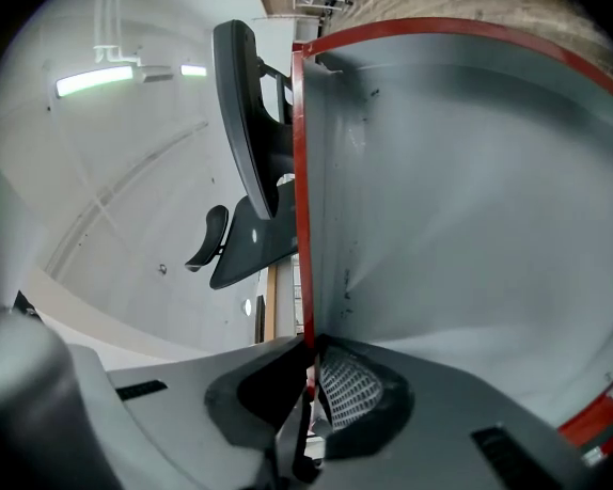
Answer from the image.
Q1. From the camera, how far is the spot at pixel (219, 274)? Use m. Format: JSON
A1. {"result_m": 0.53}

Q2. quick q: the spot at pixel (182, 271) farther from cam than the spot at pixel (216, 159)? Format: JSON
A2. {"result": false}

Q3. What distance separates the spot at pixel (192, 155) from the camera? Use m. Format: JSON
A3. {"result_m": 3.68}

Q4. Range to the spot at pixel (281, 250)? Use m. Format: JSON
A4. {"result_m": 0.47}

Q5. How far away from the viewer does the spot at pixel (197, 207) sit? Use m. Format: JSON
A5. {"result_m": 4.08}

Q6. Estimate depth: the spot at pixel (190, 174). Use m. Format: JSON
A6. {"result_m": 3.70}

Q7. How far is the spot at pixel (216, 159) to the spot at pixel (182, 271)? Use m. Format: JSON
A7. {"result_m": 3.85}

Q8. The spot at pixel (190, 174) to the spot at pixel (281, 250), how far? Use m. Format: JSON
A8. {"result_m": 4.84}

